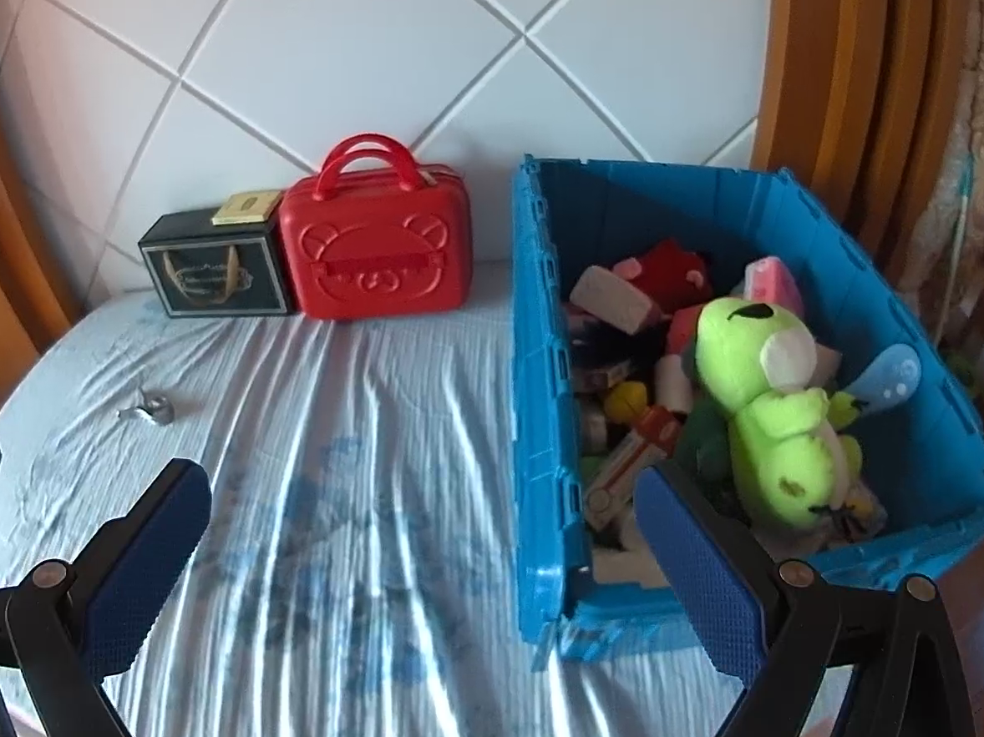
With the least rotation, the arm should get the green plush frog off the edge of the image. Should the camera yaw left or right?

left

Does the red soft toy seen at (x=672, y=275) fall short of being as far from the camera as the green plush frog?

no

